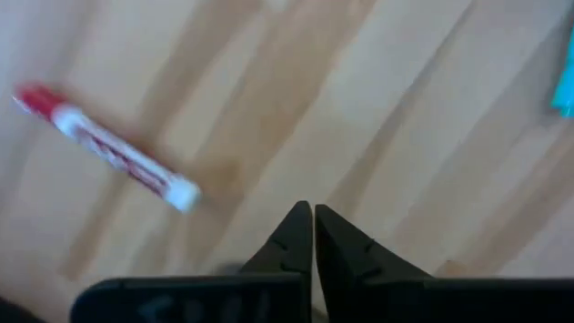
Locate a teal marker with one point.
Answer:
(568, 82)

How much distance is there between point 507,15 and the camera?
15.7 centimetres

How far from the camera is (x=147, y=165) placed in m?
0.174

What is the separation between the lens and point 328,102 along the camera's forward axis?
0.568 feet

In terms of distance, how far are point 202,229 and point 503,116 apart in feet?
0.646

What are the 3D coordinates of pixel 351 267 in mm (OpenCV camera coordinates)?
(14, 23, 63)

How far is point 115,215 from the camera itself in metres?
0.198

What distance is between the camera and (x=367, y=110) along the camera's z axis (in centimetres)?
17.3

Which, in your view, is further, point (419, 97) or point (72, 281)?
point (72, 281)

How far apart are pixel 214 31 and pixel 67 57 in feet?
0.301

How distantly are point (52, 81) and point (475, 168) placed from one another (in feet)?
0.864

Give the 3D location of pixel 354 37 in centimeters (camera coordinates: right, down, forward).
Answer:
(3.8, -6.9, 16.5)

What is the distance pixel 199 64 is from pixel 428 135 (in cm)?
14.1

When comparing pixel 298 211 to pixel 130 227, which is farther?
pixel 130 227

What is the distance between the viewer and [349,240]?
0.248ft

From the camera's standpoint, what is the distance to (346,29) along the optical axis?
0.538 ft

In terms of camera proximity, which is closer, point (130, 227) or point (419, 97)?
point (419, 97)

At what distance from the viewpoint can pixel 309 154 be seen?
0.180 metres
